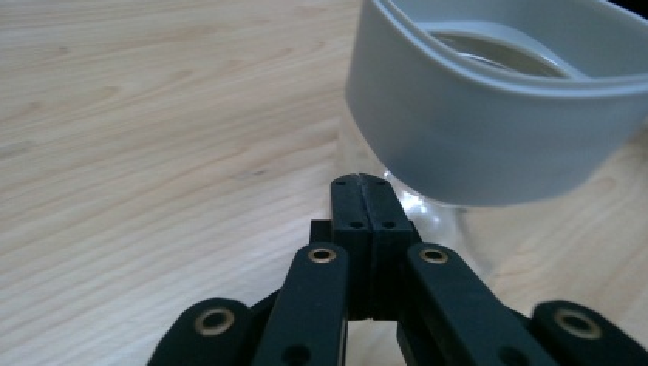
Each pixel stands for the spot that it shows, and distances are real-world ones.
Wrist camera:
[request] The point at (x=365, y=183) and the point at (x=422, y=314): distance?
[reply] Best guess: 7.1 cm.
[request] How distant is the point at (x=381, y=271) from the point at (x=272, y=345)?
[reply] About 4.1 cm, straight-line.
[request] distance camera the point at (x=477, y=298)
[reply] 5.9 cm from the camera.
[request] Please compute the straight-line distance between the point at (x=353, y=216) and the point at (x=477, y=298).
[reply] About 3.8 cm apart.
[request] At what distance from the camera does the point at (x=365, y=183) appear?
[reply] It's about 13.1 cm away.
